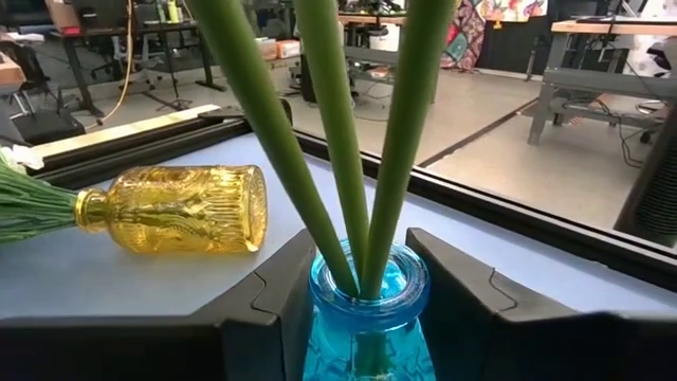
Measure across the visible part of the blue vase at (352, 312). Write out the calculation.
True size ≈ 2.6 cm
Endpoints: (314, 312), (421, 312)
Apparent size = 421 − 314 = 107 px
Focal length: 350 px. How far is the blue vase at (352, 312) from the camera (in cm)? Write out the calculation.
Depth = focal length × true size ÷ apparent size = 350 × 2.6 ÷ 107 = 8.5 cm
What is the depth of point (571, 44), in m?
2.293
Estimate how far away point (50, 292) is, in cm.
22.5
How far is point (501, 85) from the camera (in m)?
4.011
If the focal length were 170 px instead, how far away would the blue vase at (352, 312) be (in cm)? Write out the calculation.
Depth = focal length × true size ÷ apparent size = 170 × 2.6 ÷ 107 = 4.1 cm
